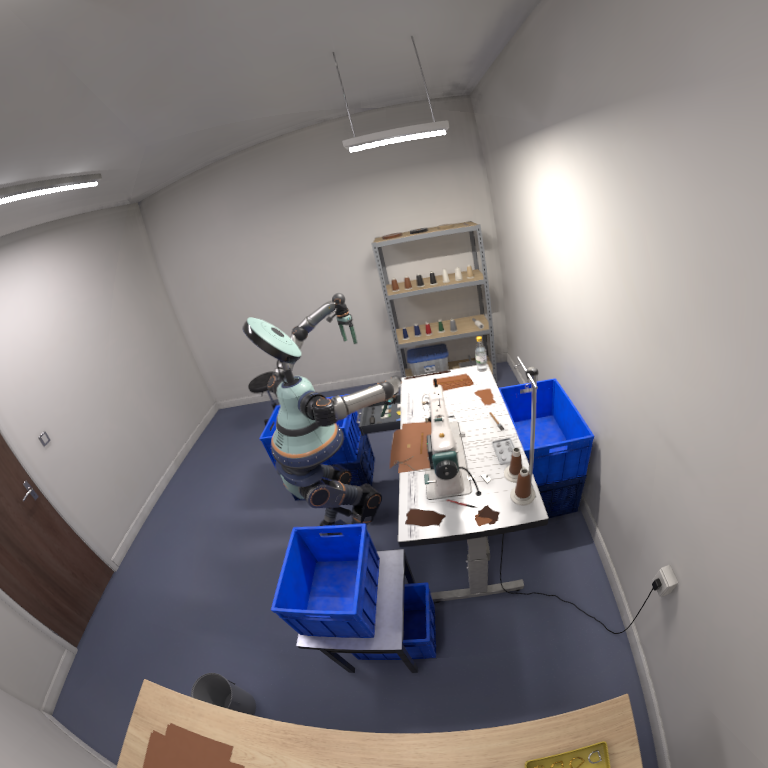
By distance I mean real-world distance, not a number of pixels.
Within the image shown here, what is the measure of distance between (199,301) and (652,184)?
3.91m

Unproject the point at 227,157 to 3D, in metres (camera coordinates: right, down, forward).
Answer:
(-1.493, -2.161, 2.642)

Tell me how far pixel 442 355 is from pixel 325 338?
3.988ft

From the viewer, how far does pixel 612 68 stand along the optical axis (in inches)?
25.14

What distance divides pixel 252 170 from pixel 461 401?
9.197ft

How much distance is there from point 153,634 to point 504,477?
2378 mm

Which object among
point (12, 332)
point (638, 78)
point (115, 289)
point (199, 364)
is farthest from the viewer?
point (199, 364)

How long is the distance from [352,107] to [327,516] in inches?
121.84

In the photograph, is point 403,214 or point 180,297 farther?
point 180,297

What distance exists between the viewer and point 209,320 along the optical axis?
11.554 ft

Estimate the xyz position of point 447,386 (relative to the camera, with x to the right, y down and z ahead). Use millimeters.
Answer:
(366, 14, 2008)

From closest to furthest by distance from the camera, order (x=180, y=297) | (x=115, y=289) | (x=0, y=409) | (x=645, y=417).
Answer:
1. (x=645, y=417)
2. (x=0, y=409)
3. (x=115, y=289)
4. (x=180, y=297)

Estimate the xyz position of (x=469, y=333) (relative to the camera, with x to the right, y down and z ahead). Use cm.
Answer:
(76.3, -45.0, 305.5)

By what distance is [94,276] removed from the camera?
2.30m

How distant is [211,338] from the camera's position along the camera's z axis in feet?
11.92

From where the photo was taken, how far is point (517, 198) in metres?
2.09

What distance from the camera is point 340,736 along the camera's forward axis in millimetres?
544

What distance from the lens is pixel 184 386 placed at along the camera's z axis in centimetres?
352.2

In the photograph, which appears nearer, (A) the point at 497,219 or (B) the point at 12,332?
(B) the point at 12,332

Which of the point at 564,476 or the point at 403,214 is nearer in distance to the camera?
the point at 564,476

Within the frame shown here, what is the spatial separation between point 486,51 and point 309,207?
2.05m

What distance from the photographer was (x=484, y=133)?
2324 mm

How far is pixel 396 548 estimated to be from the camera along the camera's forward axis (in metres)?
1.97
